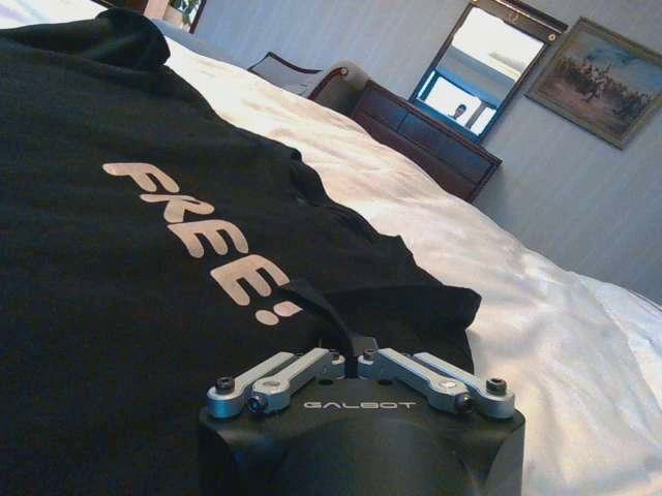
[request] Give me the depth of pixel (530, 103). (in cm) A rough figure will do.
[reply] 303 cm
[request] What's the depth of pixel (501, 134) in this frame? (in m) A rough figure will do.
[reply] 3.14 m
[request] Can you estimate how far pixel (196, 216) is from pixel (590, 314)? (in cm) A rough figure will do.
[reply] 72 cm
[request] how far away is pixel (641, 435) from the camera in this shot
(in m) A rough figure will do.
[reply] 0.38 m
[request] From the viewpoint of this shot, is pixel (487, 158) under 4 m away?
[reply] Yes
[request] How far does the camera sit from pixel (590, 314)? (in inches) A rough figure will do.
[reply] 28 in
